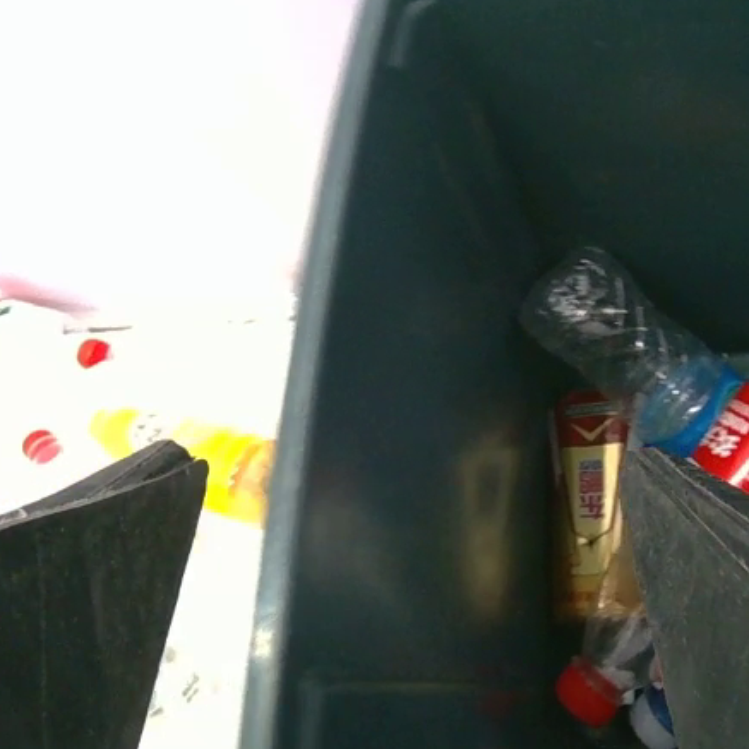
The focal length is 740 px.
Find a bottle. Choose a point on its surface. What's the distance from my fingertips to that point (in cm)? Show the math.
Where the fingertips would meet: pixel (408, 449), depth ≈ 14.9 cm
Bottle: pixel (590, 317), depth ≈ 40.0 cm
Ahead = object depth - fingertip depth = 40.0 - 14.9 = 25.1 cm
Right of the fingertips ≈ 9.4 cm
Down from the fingertips ≈ -4.0 cm
Straight-line distance = √(ahead² + right² + down²) = √(25.1² + 9.4² + (-4.0)²) = 27.1 cm
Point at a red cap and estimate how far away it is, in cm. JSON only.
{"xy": [590, 695], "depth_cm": 39.4}
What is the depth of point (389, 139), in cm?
27.4
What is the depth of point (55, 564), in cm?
8.9
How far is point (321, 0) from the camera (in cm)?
41.8
